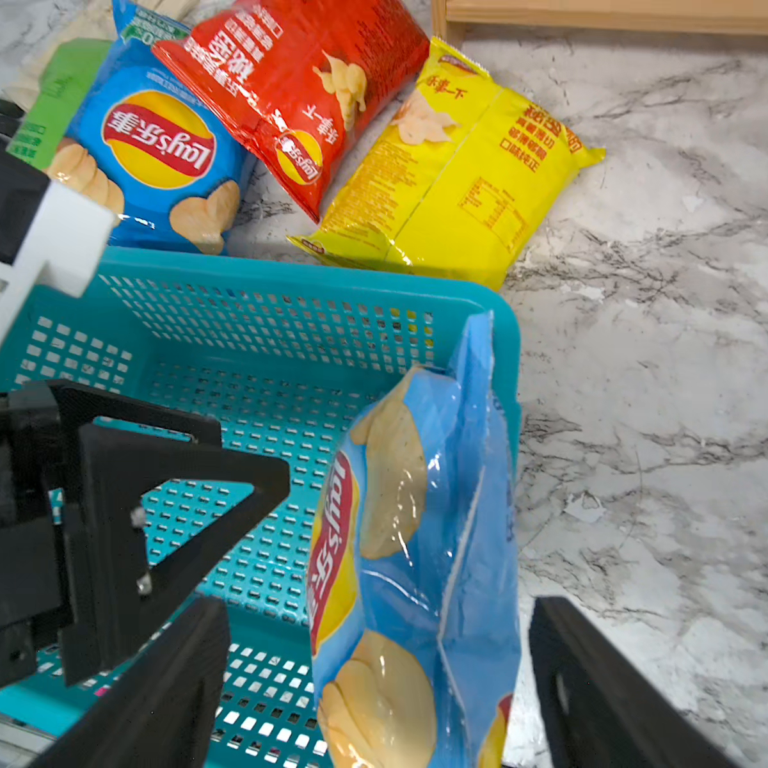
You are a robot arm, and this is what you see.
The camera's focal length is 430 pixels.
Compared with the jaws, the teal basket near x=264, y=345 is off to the left.
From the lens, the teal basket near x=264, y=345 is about 13.7 in away.
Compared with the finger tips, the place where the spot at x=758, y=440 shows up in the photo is higher.
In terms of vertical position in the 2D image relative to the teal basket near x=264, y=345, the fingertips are further down.
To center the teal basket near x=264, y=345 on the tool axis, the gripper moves 3.4 in left and 1.7 in down.
